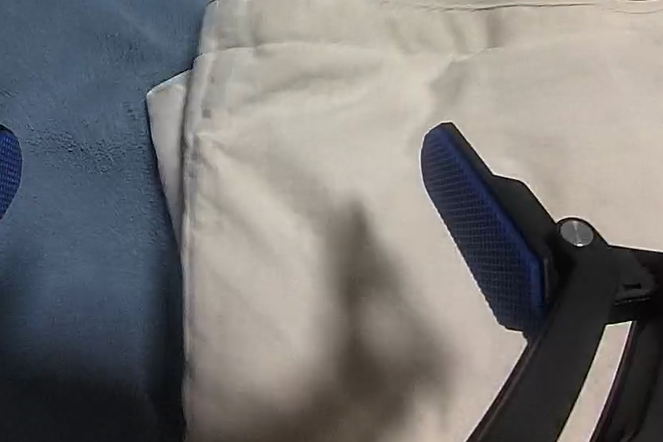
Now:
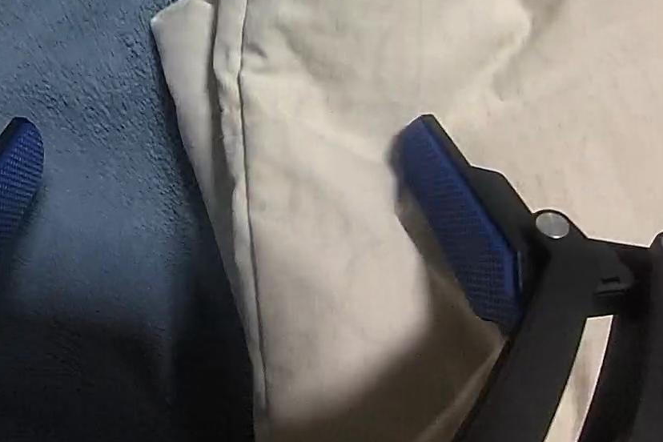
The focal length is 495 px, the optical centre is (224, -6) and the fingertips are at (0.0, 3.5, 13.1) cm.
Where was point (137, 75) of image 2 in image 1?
[134, 133]
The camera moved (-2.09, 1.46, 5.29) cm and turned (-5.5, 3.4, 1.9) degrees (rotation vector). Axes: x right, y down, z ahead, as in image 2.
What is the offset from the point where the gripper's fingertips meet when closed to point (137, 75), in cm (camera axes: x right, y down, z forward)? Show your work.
In image 1: (134, 133)
Lens distortion: too large to triangulate
Estimated depth: about 13.8 cm
Right of the camera = (x - centre x) * depth / focal length = (137 - 224) * 13.8 / 495 = -2.4 cm
Down from the camera = (y - centre y) * depth / focal length = (75 - (-6)) * 13.8 / 495 = 2.3 cm
From the fingertips = (right, down, depth) - fingertips = (-2.4, 2.3, 13.8) - (0.0, 3.5, 13.1) = (-2.4, -1.2, 0.7) cm
Between the fingers? maybe
